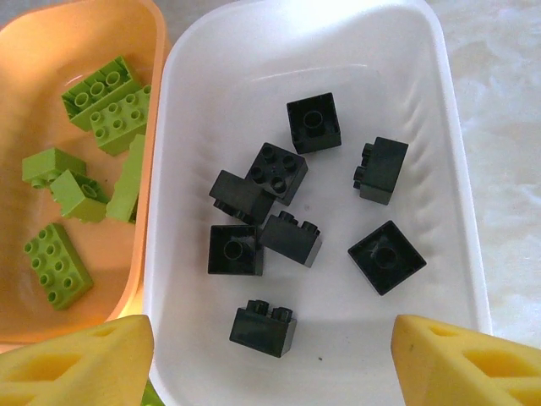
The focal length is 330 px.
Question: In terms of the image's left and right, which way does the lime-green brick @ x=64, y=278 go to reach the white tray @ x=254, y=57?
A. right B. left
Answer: A. right

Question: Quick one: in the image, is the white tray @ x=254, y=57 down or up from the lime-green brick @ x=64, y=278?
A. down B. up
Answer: B. up

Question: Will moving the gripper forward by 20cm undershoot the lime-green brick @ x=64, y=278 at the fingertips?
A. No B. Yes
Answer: A. No

